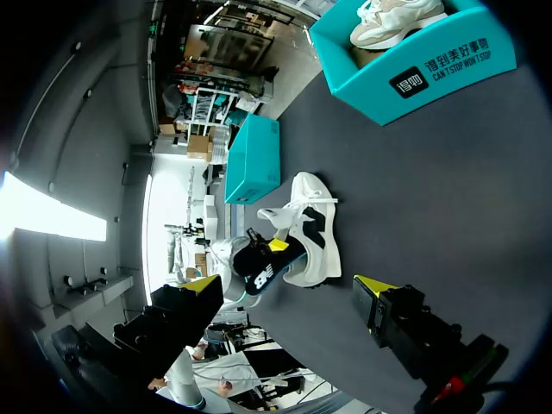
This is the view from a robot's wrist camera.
Work out which of pixel column 221, row 104 and pixel column 192, row 245 is closer to the camera. Answer in a sentence.

Between pixel column 221, row 104 and pixel column 192, row 245, the one closer to the camera is pixel column 221, row 104.

Give the depth of pixel column 237, row 90 relative to the camera. No need to be exact. Answer in a sentence.

From the lens, pixel column 237, row 90 is about 2.7 m away.

Tell me if pixel column 238, row 335 is farther away than pixel column 252, row 235.

yes

Compute the depth of pixel column 187, row 210 in camera coordinates. No need to be exact. Answer in a sentence.

In camera coordinates, pixel column 187, row 210 has a depth of 3.7 m.

